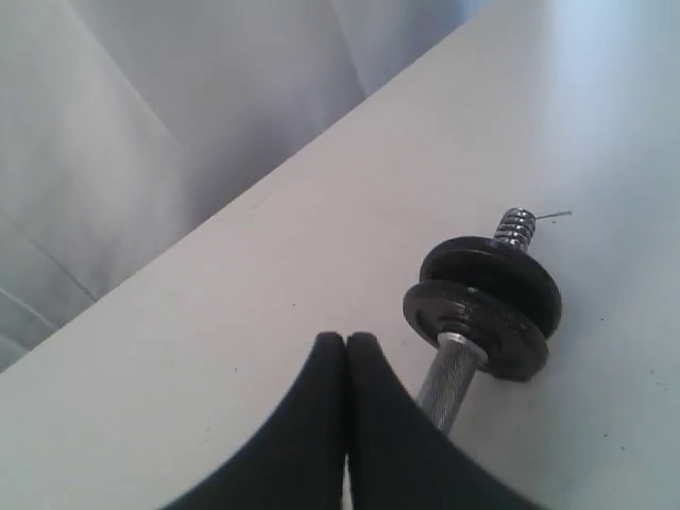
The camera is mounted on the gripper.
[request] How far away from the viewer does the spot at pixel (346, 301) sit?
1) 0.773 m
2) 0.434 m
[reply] 2) 0.434 m
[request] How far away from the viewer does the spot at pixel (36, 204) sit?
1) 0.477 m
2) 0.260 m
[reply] 1) 0.477 m
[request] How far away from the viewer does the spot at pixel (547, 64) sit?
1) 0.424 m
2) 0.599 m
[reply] 2) 0.599 m
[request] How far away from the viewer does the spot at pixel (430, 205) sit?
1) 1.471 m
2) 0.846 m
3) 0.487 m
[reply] 3) 0.487 m
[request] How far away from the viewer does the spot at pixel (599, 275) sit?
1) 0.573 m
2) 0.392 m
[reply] 2) 0.392 m
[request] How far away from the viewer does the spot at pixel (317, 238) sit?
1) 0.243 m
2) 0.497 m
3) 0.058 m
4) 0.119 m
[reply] 2) 0.497 m
